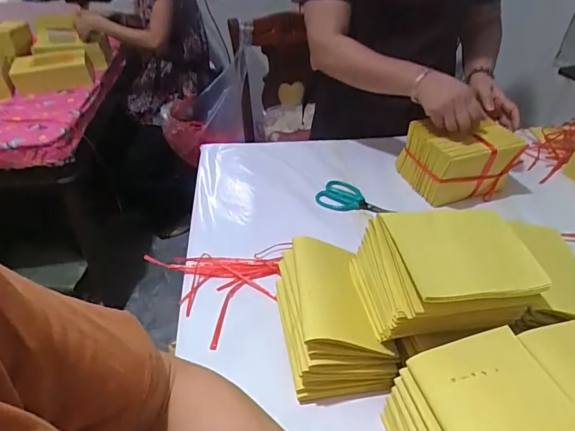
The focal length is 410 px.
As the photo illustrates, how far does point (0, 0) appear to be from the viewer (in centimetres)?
181.5

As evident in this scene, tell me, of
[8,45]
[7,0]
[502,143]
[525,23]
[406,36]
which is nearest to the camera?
[502,143]

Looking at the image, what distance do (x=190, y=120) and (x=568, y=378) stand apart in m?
1.422

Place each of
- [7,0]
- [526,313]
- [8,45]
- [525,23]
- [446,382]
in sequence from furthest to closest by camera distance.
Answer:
[7,0] → [8,45] → [525,23] → [526,313] → [446,382]

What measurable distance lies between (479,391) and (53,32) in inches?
73.76

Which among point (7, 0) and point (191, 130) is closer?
point (191, 130)

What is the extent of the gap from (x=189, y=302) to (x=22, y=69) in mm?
1329

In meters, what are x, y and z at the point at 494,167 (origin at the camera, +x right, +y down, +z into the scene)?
(0.383, -0.088, 0.757)

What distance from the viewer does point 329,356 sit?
0.451 metres

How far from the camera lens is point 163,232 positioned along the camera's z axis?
82.96 inches

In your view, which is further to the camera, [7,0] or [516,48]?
[7,0]

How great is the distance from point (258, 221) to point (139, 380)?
2.198 ft

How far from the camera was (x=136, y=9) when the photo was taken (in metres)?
1.621

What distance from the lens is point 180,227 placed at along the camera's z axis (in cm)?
204.4

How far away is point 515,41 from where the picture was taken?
1.128 metres

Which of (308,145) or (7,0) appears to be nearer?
(308,145)

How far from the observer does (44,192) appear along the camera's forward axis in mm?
1593

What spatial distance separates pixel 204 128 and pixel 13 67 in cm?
69.0

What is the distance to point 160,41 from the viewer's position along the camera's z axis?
1.741 m

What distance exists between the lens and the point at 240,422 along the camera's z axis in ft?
0.936

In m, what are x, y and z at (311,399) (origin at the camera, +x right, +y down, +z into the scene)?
(0.029, 0.223, 0.494)

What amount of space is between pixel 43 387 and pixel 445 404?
33.3 centimetres

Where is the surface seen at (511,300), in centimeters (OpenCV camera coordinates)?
(23.7, 9.0, 43.1)
